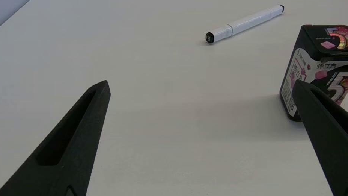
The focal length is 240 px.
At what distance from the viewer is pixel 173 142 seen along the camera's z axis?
0.21 metres

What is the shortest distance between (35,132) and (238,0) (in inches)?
14.87

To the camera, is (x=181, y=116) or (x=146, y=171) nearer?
(x=146, y=171)

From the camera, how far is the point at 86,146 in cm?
9.0

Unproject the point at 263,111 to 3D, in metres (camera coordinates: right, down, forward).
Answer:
(0.088, 0.013, 0.233)

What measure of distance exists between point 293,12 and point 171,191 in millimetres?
355

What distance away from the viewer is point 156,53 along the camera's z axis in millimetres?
319

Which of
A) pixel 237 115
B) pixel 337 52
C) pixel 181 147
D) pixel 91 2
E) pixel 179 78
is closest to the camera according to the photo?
pixel 337 52

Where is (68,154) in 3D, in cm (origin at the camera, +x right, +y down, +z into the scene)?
(-3.3, 1.8, 7.6)

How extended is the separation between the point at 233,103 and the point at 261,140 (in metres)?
0.05

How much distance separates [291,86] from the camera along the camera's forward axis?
214mm

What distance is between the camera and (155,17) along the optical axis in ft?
1.31

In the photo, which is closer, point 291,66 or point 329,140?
point 329,140

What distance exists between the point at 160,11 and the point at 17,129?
284mm

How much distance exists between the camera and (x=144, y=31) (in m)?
0.36

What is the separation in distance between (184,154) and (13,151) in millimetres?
151

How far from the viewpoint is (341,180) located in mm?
80

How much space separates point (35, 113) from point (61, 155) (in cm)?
19.7

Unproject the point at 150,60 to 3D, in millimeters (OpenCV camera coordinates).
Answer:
(-30, -47, 308)

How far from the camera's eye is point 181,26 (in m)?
0.37

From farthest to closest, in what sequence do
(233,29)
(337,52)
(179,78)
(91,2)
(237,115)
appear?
(91,2) > (233,29) > (179,78) > (237,115) > (337,52)

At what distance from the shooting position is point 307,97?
0.10m

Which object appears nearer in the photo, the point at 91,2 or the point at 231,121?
the point at 231,121
